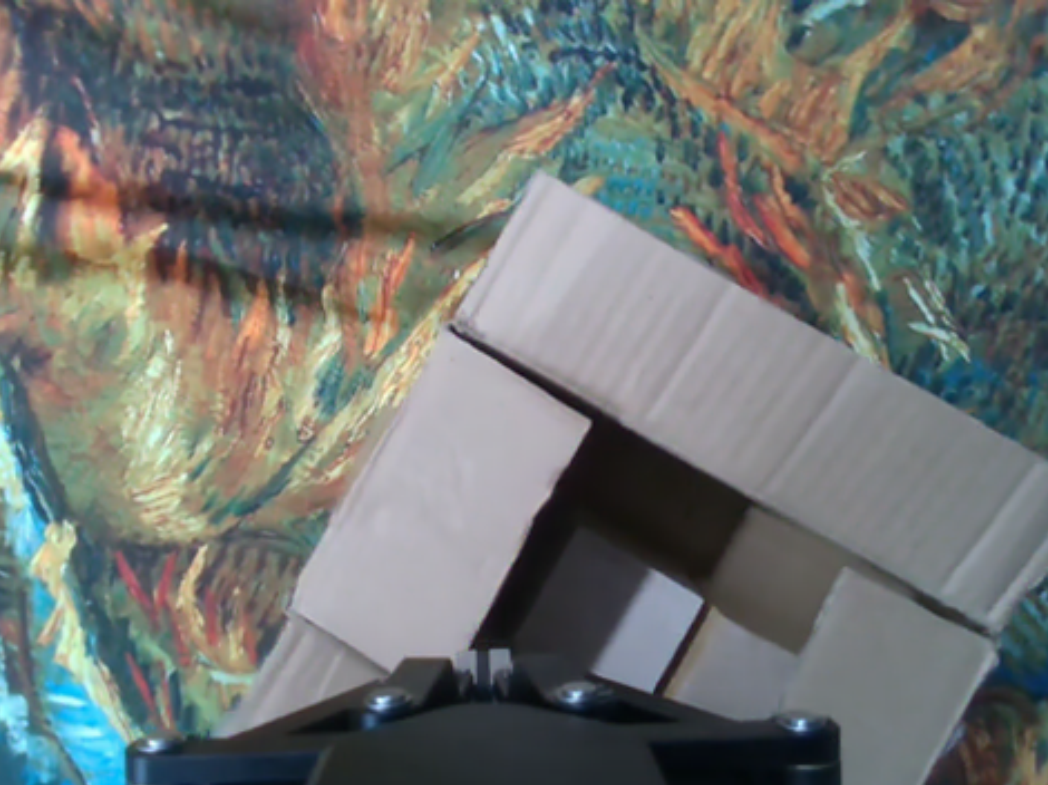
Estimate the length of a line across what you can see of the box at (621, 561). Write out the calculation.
Actual size ≈ 20.5 cm
Opposite edges: (389, 428), (939, 743)
Size in the image = sqrt((939 - 389)^2 + (743 - 428)^2) = 634 px
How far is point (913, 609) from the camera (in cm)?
32.5
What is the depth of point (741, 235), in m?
0.458
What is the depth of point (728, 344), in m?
0.310
